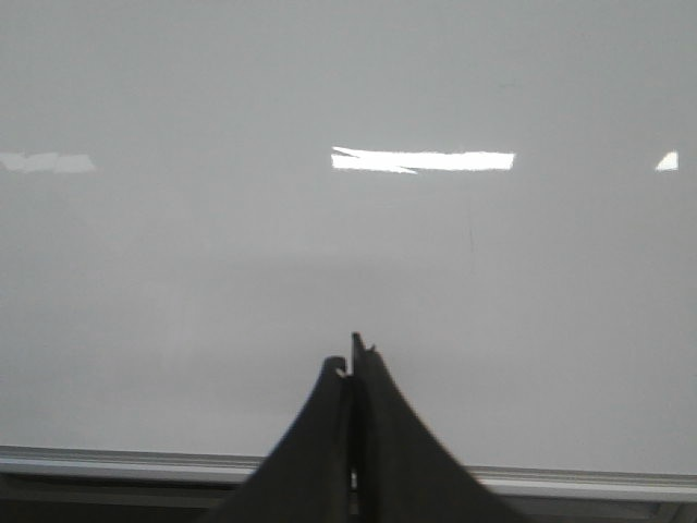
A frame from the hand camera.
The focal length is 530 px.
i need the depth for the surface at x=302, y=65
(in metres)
Maybe 0.344 m.
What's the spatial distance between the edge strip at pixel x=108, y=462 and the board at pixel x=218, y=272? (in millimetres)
I get 157 mm.
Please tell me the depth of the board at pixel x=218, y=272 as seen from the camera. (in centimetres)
Depth: 35.7 cm.
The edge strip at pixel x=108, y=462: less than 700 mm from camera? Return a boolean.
True
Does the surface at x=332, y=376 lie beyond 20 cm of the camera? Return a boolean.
False
